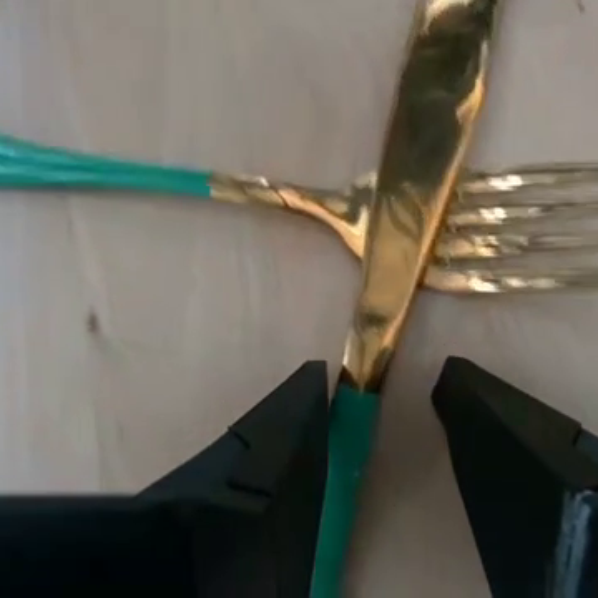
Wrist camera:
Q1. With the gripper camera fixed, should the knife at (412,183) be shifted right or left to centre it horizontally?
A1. left

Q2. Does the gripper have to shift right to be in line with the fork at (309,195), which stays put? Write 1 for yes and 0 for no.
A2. 0

